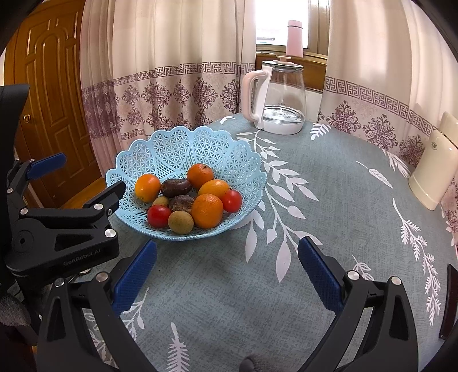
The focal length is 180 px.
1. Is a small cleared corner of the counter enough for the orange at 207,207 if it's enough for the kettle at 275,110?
Yes
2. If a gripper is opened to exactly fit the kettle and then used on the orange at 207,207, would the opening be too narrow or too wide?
Too wide
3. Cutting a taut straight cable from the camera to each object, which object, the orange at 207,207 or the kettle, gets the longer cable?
The kettle
